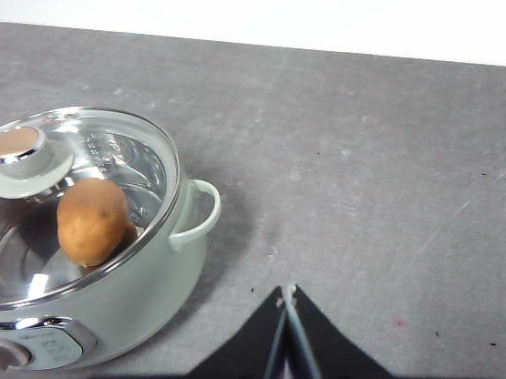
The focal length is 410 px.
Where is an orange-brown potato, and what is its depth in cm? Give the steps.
Location: (90, 221)
Edge pixels: (63, 253), (118, 187)
Size in the image = sqrt((118 - 63)^2 + (253 - 187)^2) = 86 px
True size: about 8.3 cm
Depth = focal length * true size / size in the image = 410 * 8.3 / 86 = 39.6 cm
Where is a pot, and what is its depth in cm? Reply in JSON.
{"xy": [126, 301], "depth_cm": 34.0}
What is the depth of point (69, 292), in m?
0.303
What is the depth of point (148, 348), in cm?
41.3
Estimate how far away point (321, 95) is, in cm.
68.0
